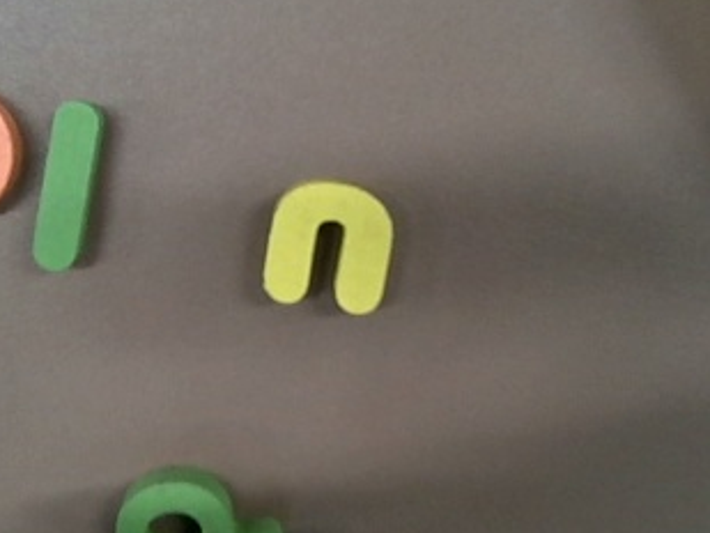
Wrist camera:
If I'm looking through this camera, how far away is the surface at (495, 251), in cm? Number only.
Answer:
18.1
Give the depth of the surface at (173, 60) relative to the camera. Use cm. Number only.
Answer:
16.9
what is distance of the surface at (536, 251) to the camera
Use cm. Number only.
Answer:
18.2
